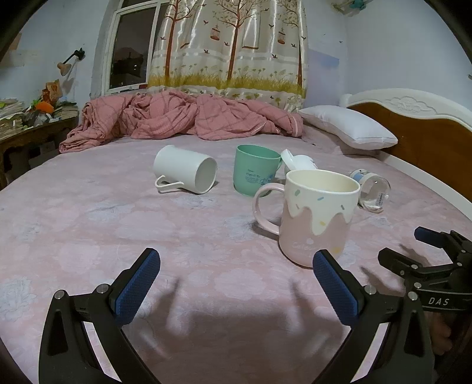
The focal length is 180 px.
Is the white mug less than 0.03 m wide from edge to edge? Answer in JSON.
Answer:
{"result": false}
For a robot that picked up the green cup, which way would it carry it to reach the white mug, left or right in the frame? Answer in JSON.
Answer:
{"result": "left"}
